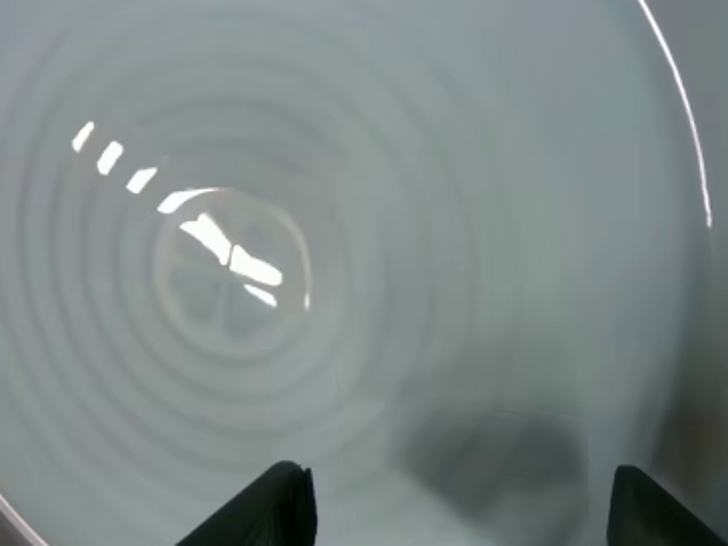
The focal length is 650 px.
Input: Is the closest approach of the TCP's axis to the pale blue bowl @ <322, 242> within 5 centimetres? Yes or no?
Output: yes
Input: What advance is still needed to bring the fingertips level with the pale blue bowl @ <322, 242>?
Output: about 3.2 centimetres
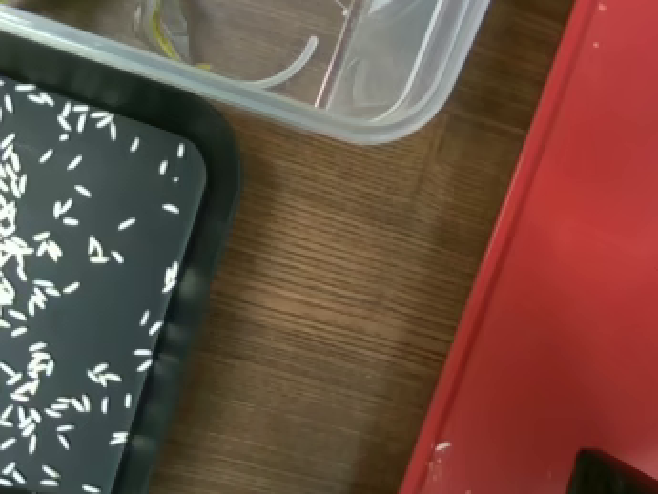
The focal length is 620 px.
Input: Is the closest approach of the TCP's axis to the black bin @ <193, 260> within 1.8 centimetres? Yes or no?
Output: no
Input: What advance is still needed to bring the fingertips level with the black bin @ <193, 260>?
Output: about 13.7 centimetres
